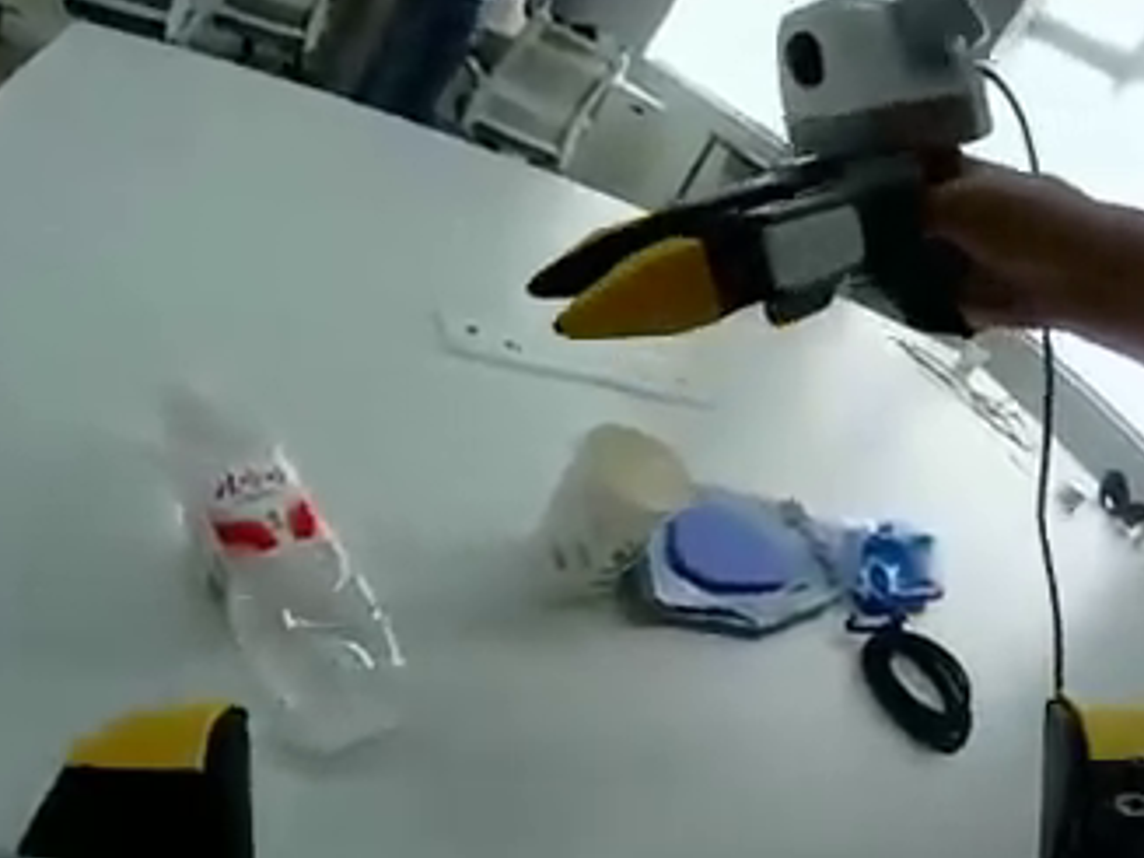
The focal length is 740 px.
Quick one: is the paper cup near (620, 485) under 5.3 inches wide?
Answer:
Yes.
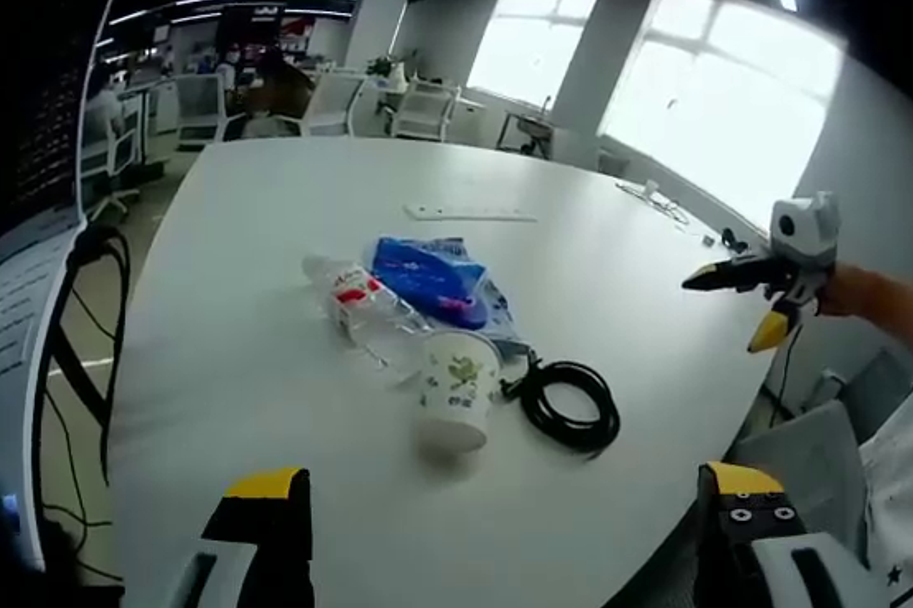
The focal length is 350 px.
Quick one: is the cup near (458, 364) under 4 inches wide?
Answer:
Yes.
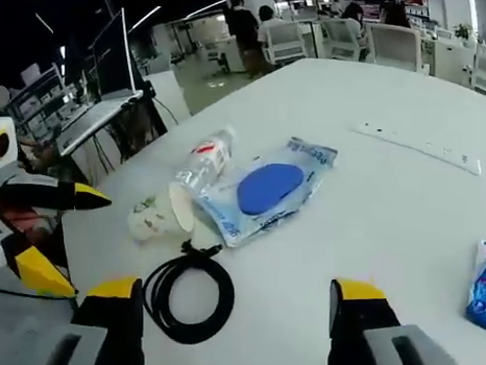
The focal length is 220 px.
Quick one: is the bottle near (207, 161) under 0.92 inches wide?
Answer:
No.
